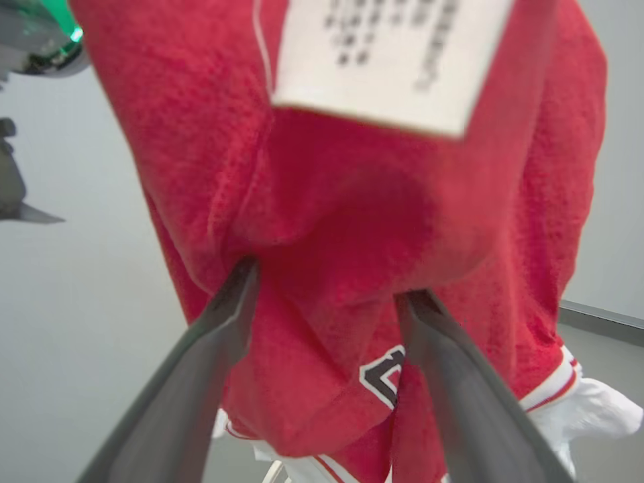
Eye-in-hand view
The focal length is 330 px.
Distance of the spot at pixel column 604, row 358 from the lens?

Around 56.5 centimetres.

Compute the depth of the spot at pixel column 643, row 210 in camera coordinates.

It's roughly 45.3 centimetres from the lens.

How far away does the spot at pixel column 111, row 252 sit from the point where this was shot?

Looks like 44.4 centimetres.

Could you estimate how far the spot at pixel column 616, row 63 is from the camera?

Looks like 39.2 centimetres.

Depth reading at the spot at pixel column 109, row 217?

43.4 centimetres.

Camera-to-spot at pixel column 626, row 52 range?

38.1 centimetres, roughly.

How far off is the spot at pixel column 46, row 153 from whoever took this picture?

About 38.7 centimetres.

